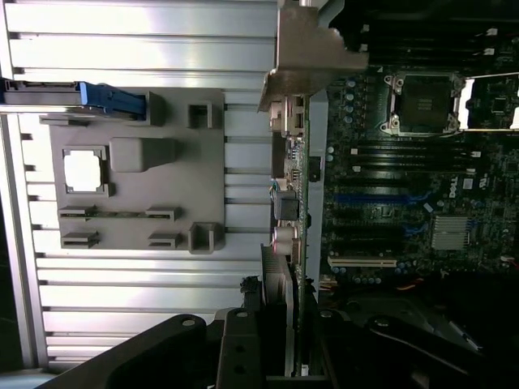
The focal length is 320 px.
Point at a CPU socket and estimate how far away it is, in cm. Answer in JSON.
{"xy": [424, 99], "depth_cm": 37.7}
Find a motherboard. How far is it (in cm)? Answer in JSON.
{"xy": [422, 174], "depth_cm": 39.5}
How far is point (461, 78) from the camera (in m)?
0.370
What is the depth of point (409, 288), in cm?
38.6
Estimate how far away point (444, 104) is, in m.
0.378
